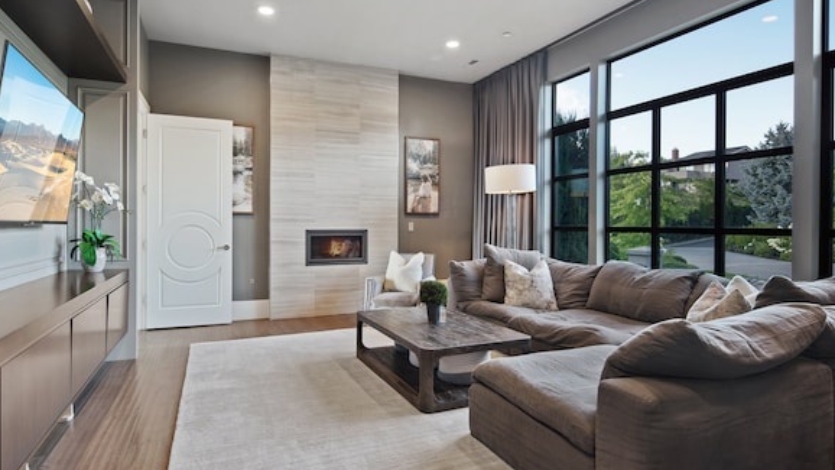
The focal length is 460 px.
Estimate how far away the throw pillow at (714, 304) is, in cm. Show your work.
Edges: (685, 318), (751, 305)
Physical size ~ 35.7 cm
Size in the image = sqrt((751 - 685)**2 + (318 - 305)**2) = 67 px
Depth = focal length * physical size / size in the image = 460 * 35.7 / 67 = 245.1 cm
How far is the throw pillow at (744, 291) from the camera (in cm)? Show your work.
Edges: (729, 281), (756, 301)
Physical size ~ 19.4 cm
Size in the image = sqrt((756 - 729)**2 + (301 - 281)**2) = 34 px
Depth = focal length * physical size / size in the image = 460 * 19.4 / 34 = 262.5 cm
